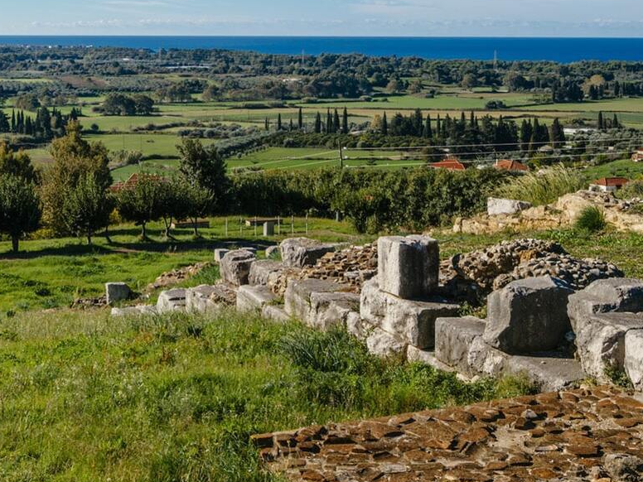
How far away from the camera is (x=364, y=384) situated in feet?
33.6

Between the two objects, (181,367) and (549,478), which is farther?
(181,367)

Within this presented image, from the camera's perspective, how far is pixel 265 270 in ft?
54.7

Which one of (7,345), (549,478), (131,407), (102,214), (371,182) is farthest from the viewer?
(371,182)

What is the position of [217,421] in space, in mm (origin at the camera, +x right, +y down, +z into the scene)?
(-1197, 2017, 9010)

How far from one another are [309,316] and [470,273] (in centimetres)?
262

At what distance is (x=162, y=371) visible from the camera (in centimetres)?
1051

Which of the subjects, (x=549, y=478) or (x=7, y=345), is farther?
(x=7, y=345)

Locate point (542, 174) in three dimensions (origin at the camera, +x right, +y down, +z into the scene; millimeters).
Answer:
(7405, -2414, 30373)

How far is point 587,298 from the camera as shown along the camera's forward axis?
1063 cm

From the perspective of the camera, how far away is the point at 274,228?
44934 millimetres

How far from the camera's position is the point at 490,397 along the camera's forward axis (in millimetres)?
10038

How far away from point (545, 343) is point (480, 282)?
8.15ft

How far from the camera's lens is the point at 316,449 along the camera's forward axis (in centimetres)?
840

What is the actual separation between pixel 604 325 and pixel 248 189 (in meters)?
50.2

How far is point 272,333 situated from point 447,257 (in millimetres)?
3926

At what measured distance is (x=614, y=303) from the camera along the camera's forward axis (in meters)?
10.4

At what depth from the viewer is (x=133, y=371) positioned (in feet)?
34.6

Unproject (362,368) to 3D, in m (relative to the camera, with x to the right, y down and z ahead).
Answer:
(0.45, 1.66, 10.94)

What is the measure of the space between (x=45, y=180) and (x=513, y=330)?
5942 centimetres

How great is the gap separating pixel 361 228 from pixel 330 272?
2903 cm

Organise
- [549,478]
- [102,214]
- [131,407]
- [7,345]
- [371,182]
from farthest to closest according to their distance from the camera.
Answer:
[371,182], [102,214], [7,345], [131,407], [549,478]

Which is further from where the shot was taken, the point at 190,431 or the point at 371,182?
the point at 371,182
